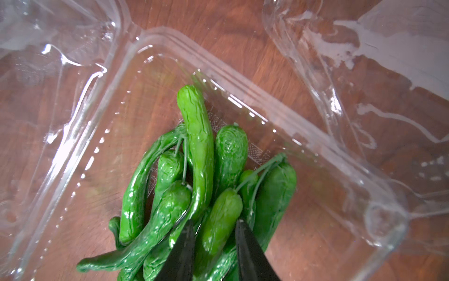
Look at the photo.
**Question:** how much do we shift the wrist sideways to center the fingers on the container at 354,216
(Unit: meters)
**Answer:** right: 0.091 metres

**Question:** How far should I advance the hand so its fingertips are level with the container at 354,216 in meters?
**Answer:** 0.012 metres

